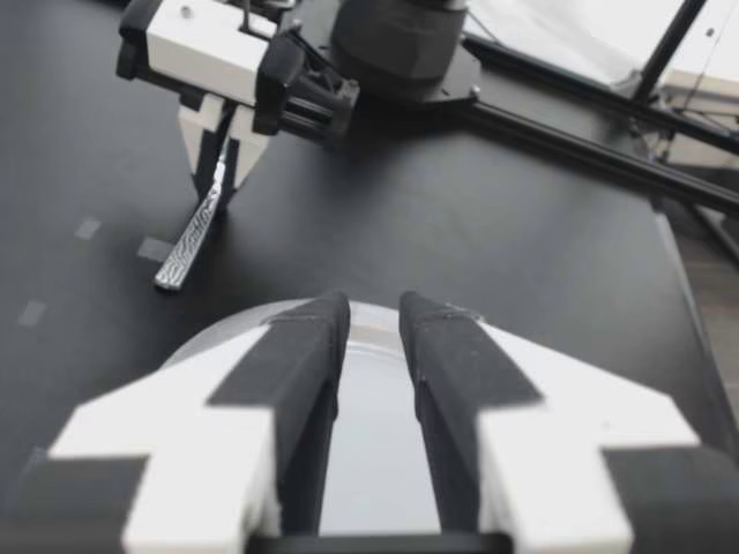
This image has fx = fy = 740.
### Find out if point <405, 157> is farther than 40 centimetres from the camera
yes

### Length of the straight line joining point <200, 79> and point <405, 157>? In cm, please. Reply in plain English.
The Euclidean distance from point <200, 79> to point <405, 157> measures 27.9 centimetres.

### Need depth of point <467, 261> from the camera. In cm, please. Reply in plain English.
In this image, the depth of point <467, 261> is roughly 57.0 centimetres.

